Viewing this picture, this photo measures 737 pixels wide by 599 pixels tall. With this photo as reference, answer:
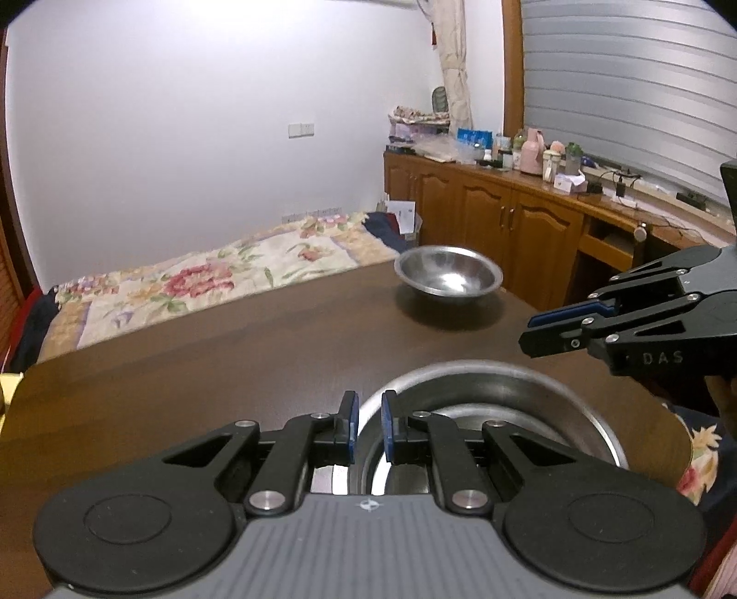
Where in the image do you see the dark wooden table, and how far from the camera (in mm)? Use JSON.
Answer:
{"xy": [231, 350], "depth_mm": 337}

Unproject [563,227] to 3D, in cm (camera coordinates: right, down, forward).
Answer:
(74.7, -36.4, 115.8)

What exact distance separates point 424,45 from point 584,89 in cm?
124.7

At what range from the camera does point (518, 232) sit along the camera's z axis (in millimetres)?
1371

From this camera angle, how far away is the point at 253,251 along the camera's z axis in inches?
49.95

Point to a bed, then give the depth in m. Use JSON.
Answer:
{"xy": [207, 281], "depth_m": 1.059}

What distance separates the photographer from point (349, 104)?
1900 millimetres

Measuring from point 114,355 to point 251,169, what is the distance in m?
1.859

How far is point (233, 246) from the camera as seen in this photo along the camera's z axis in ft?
4.399

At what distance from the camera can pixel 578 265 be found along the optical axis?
1.165 meters

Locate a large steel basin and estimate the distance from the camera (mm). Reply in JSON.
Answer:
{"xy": [530, 392], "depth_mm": 203}

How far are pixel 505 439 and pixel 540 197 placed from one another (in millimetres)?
1412

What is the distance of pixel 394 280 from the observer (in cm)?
46.1

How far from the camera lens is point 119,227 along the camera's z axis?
1.597 meters

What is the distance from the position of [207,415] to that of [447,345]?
241 mm

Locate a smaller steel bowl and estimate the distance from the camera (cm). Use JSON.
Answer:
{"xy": [449, 274], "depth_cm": 45.4}

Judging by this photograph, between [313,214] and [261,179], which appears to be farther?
[313,214]

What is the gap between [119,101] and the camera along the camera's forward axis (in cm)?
122.3

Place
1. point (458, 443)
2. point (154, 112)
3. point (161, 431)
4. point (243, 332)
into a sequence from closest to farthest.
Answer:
point (458, 443) < point (161, 431) < point (243, 332) < point (154, 112)

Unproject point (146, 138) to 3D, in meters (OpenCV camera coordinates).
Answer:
(-1.294, -1.048, 1.436)

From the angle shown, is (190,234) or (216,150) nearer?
(216,150)
